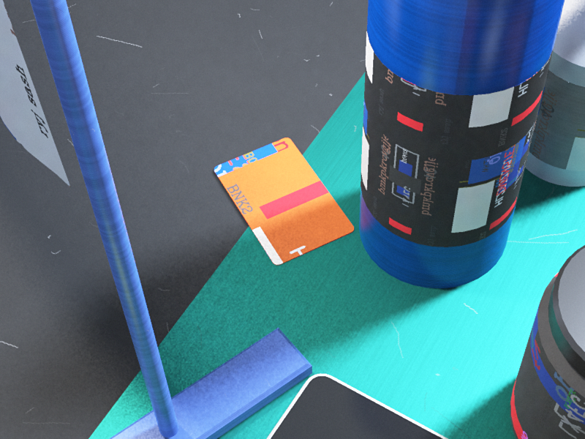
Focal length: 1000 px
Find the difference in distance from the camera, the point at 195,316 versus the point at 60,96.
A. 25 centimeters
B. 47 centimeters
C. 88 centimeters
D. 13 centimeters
A.
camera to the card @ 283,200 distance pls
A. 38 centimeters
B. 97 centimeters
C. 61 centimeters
C.
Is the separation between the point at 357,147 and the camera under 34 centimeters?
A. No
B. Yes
A.
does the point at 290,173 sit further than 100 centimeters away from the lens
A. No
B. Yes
A.
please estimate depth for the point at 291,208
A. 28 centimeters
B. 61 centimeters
B.
